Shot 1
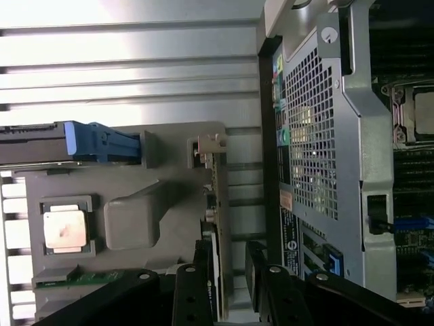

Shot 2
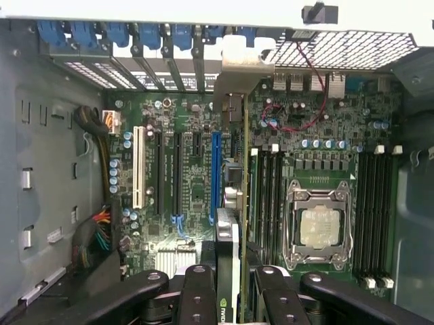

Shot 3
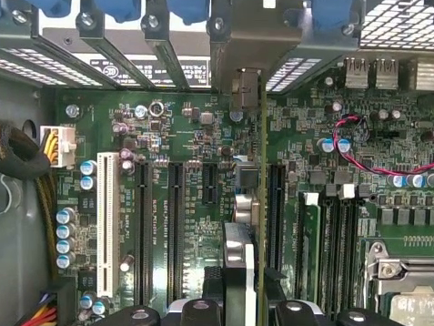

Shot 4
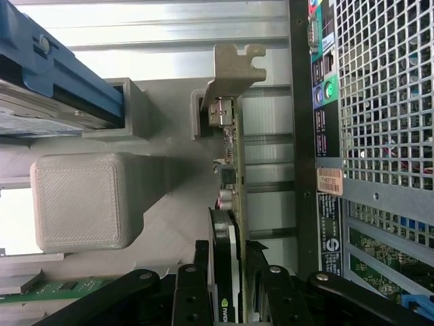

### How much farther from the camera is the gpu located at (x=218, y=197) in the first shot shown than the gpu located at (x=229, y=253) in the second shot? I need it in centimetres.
8.9 centimetres

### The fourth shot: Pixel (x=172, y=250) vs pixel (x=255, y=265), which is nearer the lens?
Pixel (x=255, y=265)

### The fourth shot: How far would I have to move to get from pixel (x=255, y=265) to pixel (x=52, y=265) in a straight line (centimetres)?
Approx. 18.0 centimetres

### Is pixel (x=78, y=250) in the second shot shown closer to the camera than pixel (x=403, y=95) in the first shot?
Yes

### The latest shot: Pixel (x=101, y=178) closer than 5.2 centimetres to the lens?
No

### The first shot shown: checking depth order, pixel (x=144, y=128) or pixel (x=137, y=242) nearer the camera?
Pixel (x=137, y=242)

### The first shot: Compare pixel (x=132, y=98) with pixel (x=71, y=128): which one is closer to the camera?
Pixel (x=71, y=128)

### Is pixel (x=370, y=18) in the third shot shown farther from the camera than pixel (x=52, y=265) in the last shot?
No

